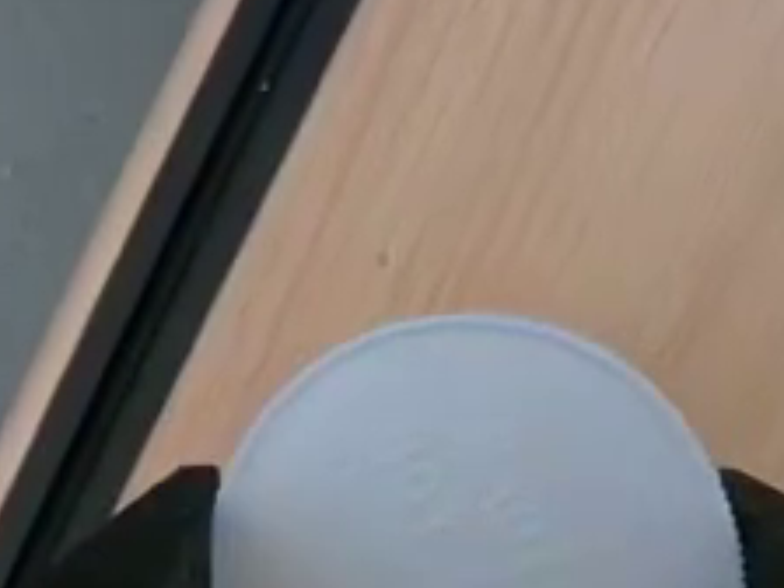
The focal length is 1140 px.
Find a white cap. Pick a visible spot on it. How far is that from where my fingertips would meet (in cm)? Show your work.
Where the fingertips would meet: at (460, 538), depth ~ 11.0 cm
White cap: at (474, 523), depth ~ 8.8 cm
Ahead = object depth - fingertip depth = 8.8 - 11.0 = -2.2 cm
Right of the fingertips ~ -0.1 cm
Down from the fingertips ~ -0.5 cm
Distance = sqrt(ahead**2 + right**2 + down**2) = sqrt((-2.2)**2 + (-0.1)**2 + (-0.5)**2) = 2.3 cm
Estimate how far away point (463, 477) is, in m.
0.088
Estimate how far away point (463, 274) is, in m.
0.155
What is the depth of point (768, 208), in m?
0.151
